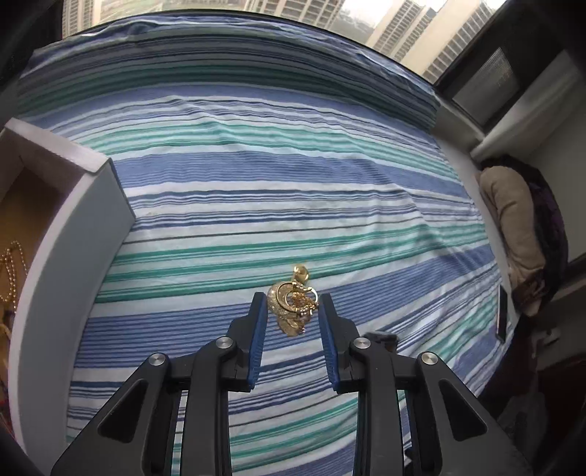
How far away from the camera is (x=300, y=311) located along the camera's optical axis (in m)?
0.121

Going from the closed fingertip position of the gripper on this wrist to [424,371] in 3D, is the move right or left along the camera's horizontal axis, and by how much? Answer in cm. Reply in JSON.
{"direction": "right", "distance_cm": 4.6}

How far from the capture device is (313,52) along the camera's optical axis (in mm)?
359

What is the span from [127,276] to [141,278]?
1.7cm

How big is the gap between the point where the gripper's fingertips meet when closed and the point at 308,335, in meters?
0.120

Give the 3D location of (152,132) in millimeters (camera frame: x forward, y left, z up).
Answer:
(262, 207, 164)

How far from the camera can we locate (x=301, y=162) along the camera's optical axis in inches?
12.67

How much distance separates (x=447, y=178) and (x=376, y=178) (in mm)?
333

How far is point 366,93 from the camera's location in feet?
1.540

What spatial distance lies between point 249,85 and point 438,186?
494 millimetres

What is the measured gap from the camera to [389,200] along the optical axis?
0.364 meters

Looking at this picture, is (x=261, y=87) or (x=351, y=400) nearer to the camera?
(x=351, y=400)

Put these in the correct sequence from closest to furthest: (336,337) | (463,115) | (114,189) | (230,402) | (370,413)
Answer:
1. (370,413)
2. (336,337)
3. (114,189)
4. (230,402)
5. (463,115)

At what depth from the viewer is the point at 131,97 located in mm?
274

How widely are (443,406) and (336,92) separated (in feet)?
1.927

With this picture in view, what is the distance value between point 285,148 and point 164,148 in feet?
0.593

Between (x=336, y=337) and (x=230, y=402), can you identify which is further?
(x=230, y=402)

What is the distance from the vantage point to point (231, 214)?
0.256 metres

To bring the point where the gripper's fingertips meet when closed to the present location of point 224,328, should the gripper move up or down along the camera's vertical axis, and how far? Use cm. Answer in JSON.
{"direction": "down", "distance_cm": 5.0}

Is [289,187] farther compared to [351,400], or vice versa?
[289,187]

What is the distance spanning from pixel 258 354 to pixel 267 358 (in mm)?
144

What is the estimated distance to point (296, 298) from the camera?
0.406 feet

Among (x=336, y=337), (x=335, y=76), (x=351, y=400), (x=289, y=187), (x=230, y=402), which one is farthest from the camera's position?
(x=335, y=76)

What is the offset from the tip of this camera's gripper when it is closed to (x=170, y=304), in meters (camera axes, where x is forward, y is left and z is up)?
(0.065, 0.119, -0.026)

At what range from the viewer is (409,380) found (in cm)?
6.2

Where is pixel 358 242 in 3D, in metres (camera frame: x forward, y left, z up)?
(0.302, -0.092, 0.001)

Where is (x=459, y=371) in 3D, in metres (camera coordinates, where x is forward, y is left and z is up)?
(0.276, -0.306, -0.235)
